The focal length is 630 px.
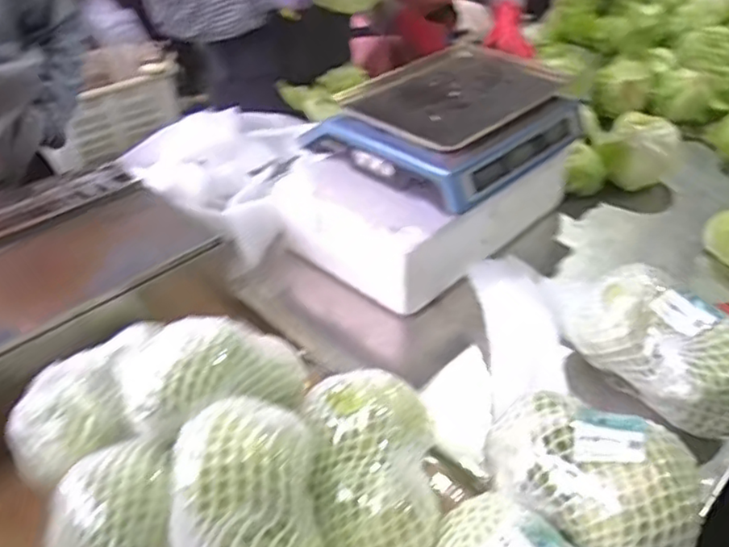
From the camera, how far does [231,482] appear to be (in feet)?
1.704

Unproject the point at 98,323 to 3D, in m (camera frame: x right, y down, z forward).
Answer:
(-0.319, 0.060, 0.772)

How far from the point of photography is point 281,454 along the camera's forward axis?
539 millimetres

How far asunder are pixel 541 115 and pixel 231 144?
51.3 cm

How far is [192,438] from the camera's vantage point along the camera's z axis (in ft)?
1.859

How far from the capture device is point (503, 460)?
60.1 cm

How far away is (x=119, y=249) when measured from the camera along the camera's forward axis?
794mm

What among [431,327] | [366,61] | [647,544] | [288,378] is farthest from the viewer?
[366,61]

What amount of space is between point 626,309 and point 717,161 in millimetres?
686

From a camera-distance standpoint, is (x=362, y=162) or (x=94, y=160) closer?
(x=362, y=162)

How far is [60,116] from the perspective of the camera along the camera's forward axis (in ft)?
3.700

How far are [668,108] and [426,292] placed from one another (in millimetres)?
803

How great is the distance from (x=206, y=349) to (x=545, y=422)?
340mm

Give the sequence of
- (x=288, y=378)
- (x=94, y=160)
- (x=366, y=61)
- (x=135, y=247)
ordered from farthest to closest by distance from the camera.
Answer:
(x=94, y=160) → (x=366, y=61) → (x=135, y=247) → (x=288, y=378)

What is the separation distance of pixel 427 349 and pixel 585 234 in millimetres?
352

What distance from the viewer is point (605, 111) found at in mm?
1332

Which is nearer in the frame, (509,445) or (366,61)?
(509,445)

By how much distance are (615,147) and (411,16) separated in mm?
722

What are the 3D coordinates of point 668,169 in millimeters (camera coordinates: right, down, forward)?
(556, -190, 1122)

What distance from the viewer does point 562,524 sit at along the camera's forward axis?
0.562m

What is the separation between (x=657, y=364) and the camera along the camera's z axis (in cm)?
68.4

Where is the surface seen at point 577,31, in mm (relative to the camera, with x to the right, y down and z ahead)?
(612, -694, 1769)

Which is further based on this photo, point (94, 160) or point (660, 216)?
point (94, 160)
